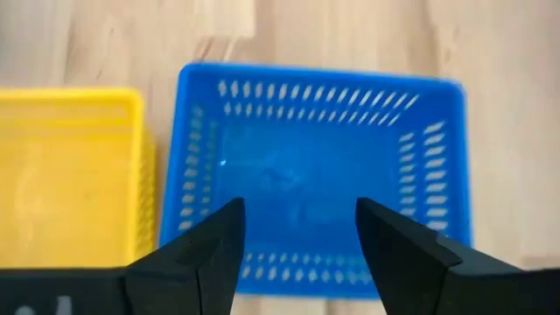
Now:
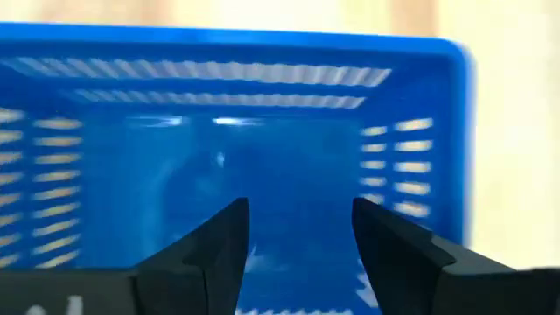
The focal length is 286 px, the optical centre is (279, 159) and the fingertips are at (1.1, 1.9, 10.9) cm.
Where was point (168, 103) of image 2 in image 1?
[277, 117]
